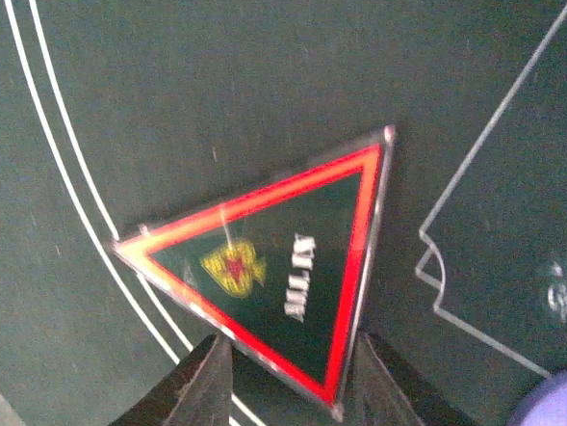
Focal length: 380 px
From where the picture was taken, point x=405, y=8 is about 3 inches away.
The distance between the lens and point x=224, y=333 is 4 inches.
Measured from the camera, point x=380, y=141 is 3 inches away.
